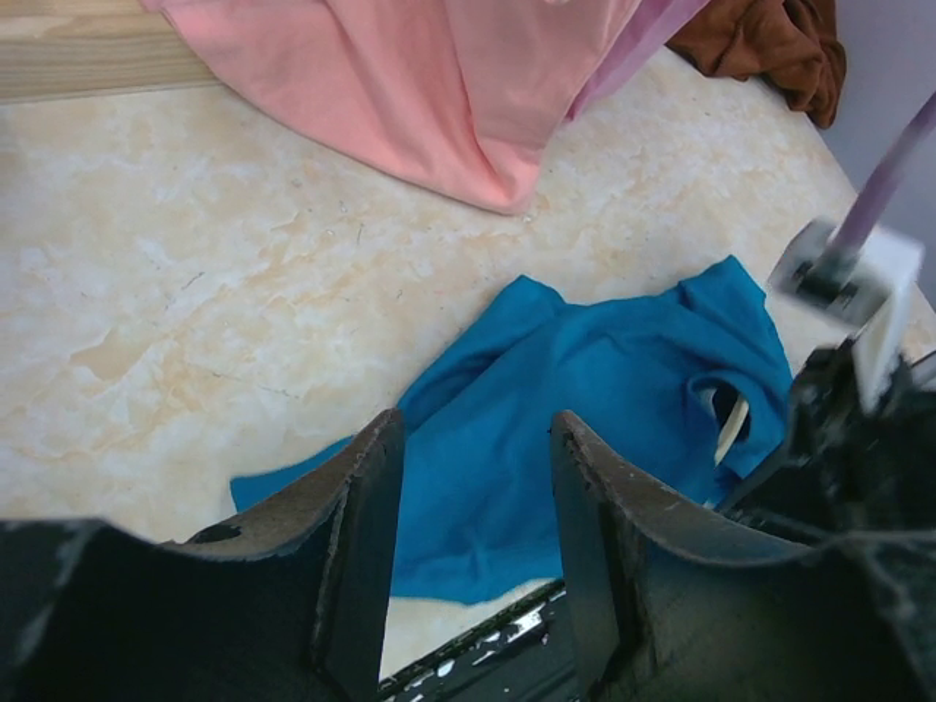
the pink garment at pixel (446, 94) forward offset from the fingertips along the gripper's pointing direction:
360 mm
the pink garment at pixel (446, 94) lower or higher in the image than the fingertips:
Higher
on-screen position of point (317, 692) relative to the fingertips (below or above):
Below
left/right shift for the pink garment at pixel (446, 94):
Left by 27 mm
